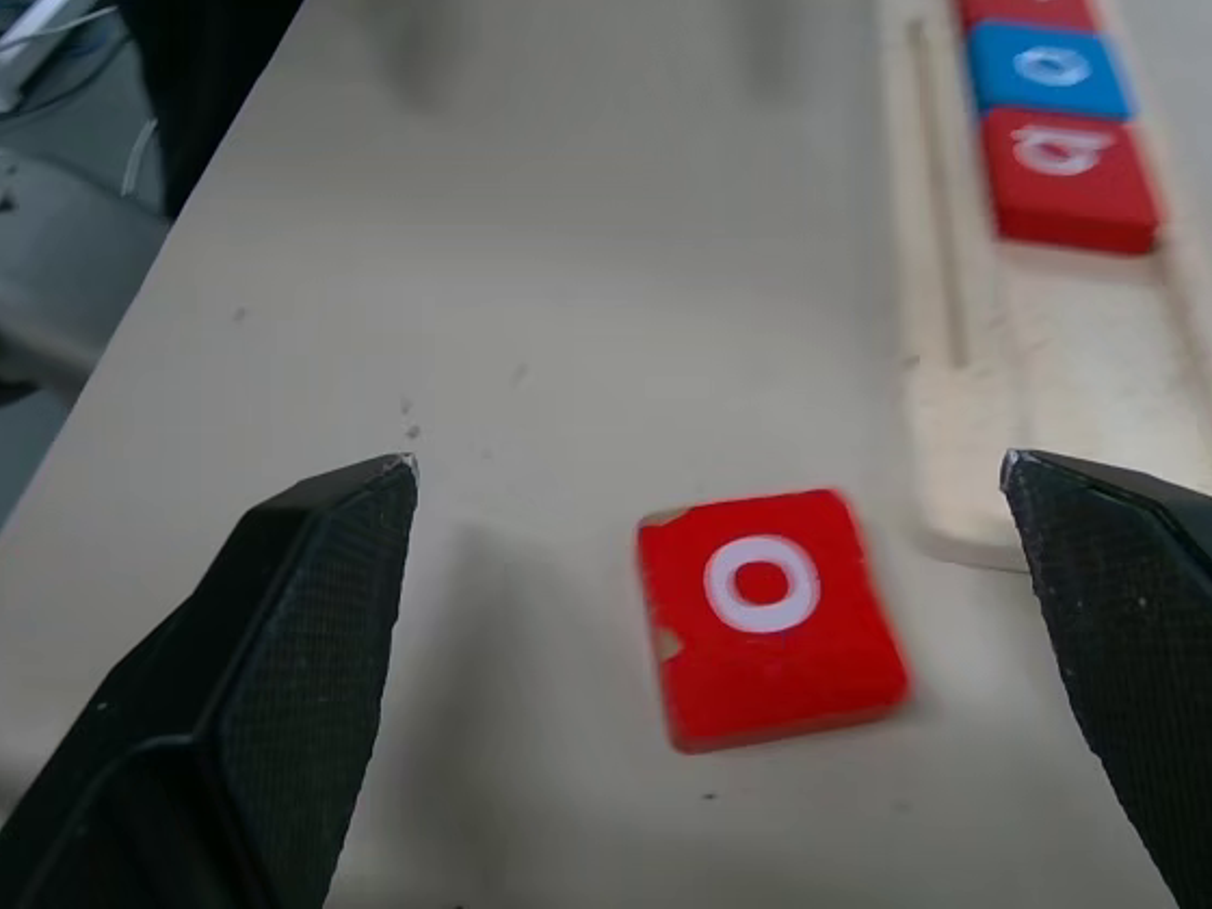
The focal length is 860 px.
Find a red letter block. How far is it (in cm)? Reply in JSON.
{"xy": [769, 628], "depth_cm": 10.6}
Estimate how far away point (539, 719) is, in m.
0.10
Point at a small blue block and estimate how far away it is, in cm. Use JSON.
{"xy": [1048, 70], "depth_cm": 18.2}
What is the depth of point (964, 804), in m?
0.10
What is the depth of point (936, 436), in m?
0.13
